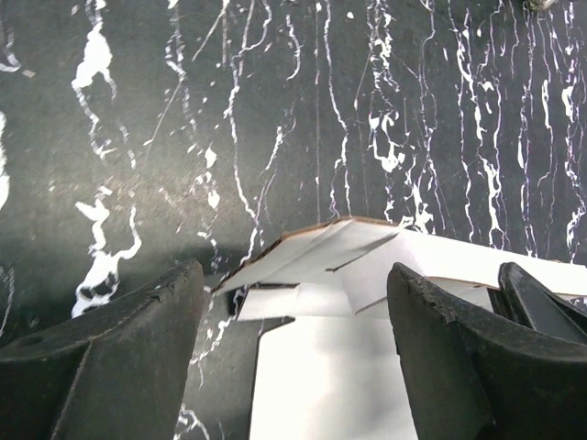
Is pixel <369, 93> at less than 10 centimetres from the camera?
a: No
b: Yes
a
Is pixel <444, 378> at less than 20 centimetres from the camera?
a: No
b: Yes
b
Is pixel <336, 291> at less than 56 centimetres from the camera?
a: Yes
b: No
a
